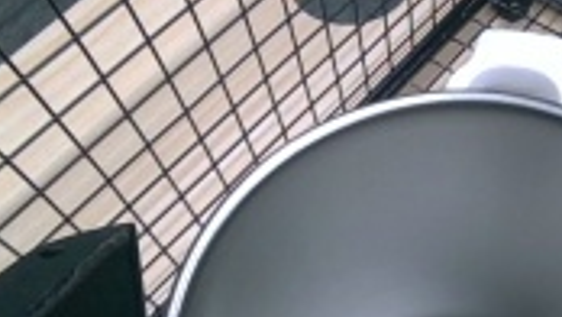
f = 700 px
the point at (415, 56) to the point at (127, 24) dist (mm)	118
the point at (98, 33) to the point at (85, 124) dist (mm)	46
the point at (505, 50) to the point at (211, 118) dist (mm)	145
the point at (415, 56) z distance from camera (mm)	258
